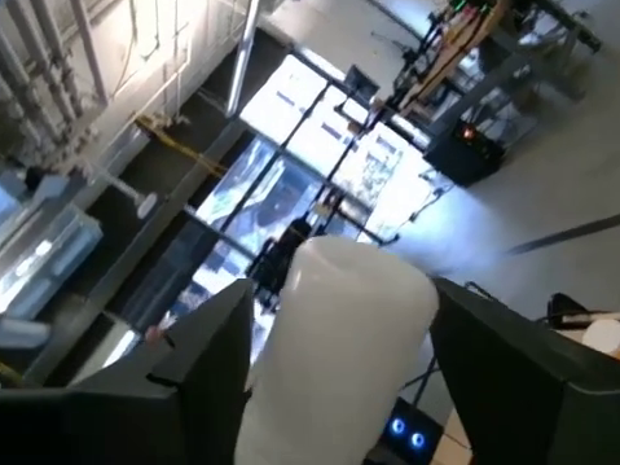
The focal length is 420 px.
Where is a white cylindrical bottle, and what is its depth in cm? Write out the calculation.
Location: (359, 298)
Opposite edges: (268, 341), (398, 388)
Size in pixels = √((398 − 268)² + (388 − 341)²) = 138 px
Actual size ≈ 3.1 cm
Distance = focal length × actual size / size in pixels = 420 × 3.1 / 138 = 9.4 cm
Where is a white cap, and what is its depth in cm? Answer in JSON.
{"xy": [603, 337], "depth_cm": 43.9}
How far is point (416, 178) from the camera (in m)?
4.611
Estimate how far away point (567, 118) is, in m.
2.874
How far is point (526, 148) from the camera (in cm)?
315.5
